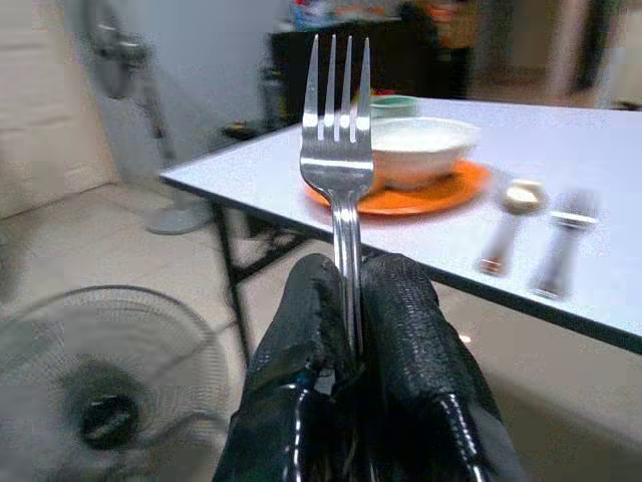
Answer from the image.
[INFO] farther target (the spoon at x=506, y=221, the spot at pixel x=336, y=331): The spoon at x=506, y=221.
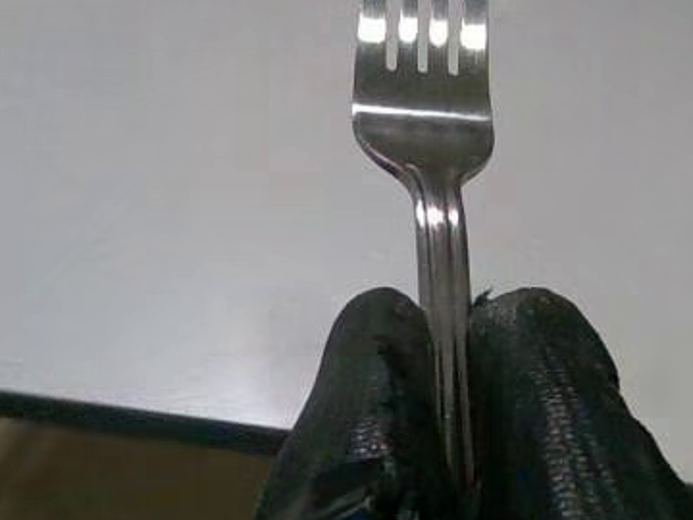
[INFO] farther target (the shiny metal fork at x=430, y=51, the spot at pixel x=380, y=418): The shiny metal fork at x=430, y=51.
